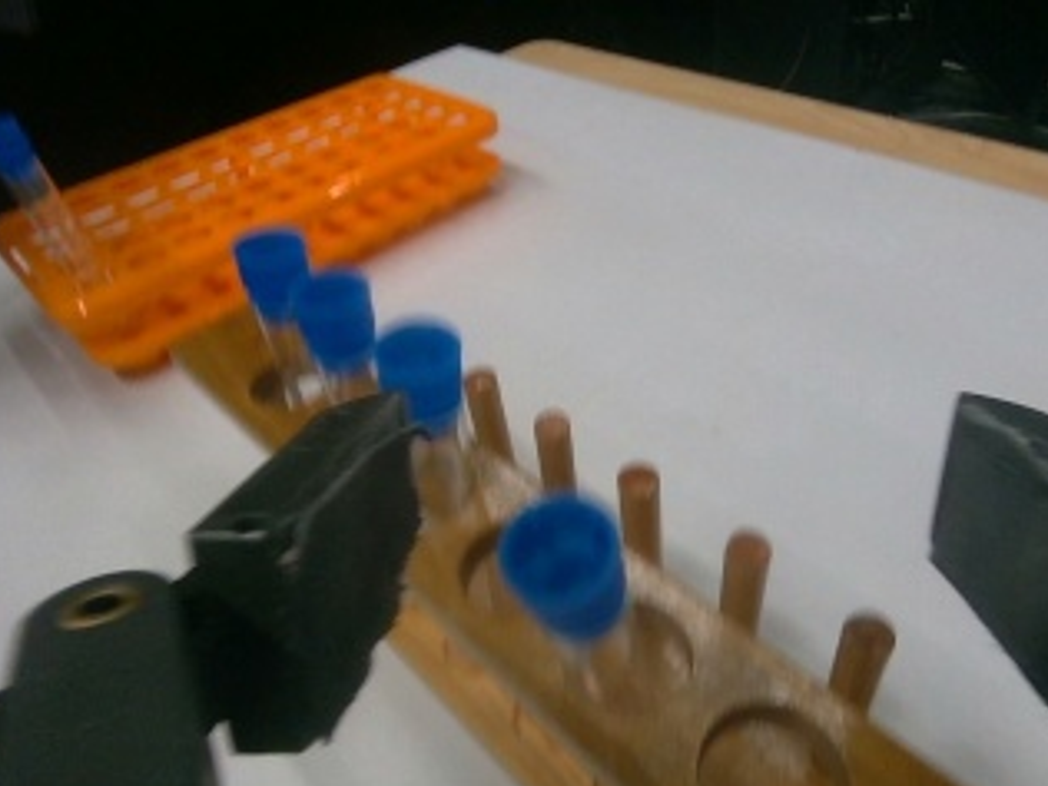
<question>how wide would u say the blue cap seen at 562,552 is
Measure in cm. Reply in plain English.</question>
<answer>The blue cap seen at 562,552 measures 1.9 cm across.</answer>
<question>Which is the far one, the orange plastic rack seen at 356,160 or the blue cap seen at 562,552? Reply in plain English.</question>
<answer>Ranking the orange plastic rack seen at 356,160 and the blue cap seen at 562,552 by depth, the farther comes out as the orange plastic rack.</answer>
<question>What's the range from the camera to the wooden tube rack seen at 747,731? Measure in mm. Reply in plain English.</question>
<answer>Along the camera's viewing axis, the wooden tube rack seen at 747,731 is 118 mm out.</answer>
